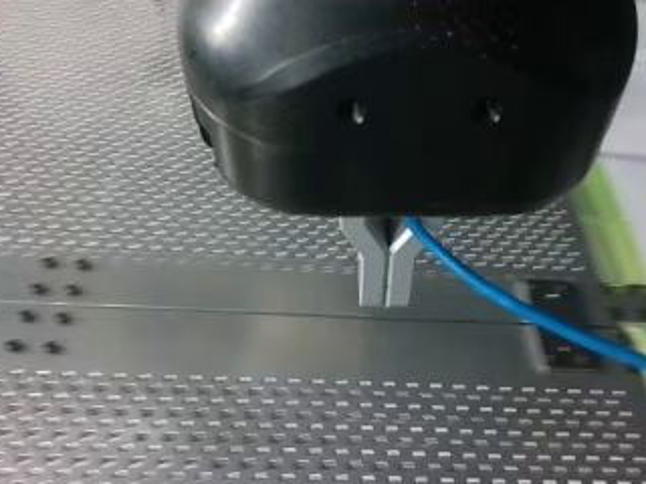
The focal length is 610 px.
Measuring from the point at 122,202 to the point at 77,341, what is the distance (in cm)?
16.9

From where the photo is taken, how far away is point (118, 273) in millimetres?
570

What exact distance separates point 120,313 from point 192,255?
0.290 ft

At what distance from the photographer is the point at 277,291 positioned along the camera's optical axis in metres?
0.568

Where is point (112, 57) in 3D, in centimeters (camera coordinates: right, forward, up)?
(-27.2, 81.0, 23.8)

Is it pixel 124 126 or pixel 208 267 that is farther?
pixel 124 126

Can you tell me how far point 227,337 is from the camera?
0.530 metres

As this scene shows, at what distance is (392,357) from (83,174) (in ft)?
1.242

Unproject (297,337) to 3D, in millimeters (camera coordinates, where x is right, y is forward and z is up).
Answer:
(-22, 534, -84)

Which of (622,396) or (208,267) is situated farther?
(208,267)

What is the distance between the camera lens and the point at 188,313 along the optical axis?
1.787 ft

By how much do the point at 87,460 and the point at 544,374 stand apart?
1.228ft

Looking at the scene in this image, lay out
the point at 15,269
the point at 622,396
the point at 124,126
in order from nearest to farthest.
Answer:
the point at 622,396, the point at 15,269, the point at 124,126

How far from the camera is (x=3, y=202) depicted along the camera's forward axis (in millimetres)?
621

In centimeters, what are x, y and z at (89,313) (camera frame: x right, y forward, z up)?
(-20.2, 53.7, -6.2)

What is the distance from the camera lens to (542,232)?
25.34 inches

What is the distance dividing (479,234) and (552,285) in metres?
0.090

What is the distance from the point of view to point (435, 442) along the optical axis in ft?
1.564

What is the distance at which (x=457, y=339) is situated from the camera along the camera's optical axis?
545 mm

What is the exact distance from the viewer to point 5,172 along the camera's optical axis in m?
0.652

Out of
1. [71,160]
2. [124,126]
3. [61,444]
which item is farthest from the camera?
[124,126]

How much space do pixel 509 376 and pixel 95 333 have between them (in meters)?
0.355

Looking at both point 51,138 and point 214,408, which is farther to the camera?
point 51,138
